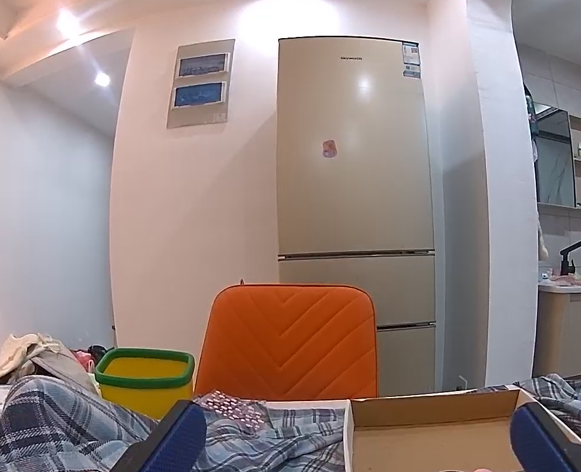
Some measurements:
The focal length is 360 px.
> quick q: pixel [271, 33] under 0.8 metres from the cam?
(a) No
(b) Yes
a
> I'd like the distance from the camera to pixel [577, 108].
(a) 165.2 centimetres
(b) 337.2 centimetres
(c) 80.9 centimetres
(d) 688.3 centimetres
a
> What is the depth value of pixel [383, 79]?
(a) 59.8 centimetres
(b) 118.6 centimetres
b
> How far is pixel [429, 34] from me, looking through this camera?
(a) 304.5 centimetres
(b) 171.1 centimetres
b
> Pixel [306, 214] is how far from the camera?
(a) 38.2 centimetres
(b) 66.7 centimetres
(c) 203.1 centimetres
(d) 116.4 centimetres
d
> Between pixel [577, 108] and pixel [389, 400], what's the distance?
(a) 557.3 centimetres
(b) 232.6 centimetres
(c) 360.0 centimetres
b
